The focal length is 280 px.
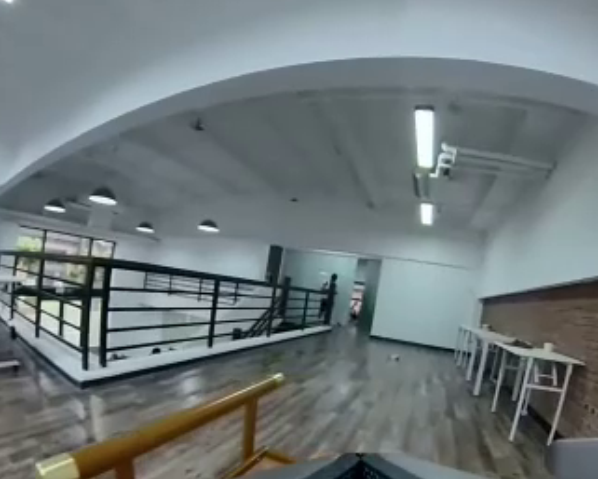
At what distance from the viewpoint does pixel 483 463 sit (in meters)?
1.162

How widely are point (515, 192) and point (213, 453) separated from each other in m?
4.897

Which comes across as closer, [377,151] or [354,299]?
[377,151]

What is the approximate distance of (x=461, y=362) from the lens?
4.166 m

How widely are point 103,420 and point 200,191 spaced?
5.430 m

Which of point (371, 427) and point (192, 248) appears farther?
point (192, 248)

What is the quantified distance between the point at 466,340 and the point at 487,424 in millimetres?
2872

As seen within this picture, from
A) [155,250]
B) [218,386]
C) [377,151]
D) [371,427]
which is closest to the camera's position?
[371,427]

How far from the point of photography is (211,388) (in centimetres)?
220.4

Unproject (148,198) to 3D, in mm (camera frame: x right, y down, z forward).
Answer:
(-3379, -1019, 6354)

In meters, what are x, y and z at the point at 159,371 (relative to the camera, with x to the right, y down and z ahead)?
(-1.378, 1.173, 2.415)

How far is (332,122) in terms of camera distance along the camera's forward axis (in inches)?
148.86

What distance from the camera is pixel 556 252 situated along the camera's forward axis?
6.813ft

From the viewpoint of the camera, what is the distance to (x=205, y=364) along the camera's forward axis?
2866mm

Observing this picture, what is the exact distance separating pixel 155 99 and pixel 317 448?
261.4 centimetres

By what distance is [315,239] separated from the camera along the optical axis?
19.688ft

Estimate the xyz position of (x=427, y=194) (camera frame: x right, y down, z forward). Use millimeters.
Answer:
(1967, -772, 4215)

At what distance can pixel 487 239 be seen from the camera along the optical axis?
5.061 metres

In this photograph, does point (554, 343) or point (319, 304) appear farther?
point (319, 304)

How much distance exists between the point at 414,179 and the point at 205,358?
3666 mm

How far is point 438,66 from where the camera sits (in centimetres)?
123.1

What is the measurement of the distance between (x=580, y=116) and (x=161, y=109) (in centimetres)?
350.8

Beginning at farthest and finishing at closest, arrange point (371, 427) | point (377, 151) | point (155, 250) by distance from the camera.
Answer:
point (155, 250)
point (377, 151)
point (371, 427)
